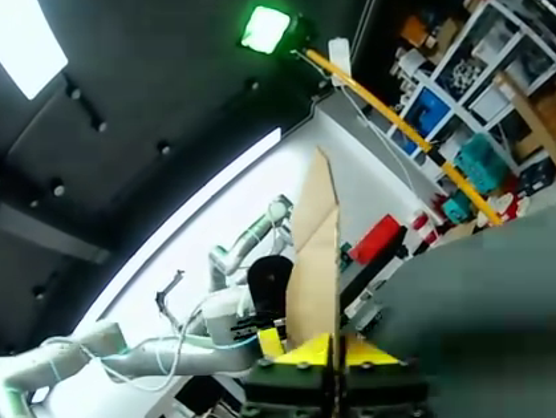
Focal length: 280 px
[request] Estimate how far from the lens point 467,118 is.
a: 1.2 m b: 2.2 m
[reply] b
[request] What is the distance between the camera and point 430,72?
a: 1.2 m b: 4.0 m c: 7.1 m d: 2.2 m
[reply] d
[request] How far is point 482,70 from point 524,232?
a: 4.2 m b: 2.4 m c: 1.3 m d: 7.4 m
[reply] b
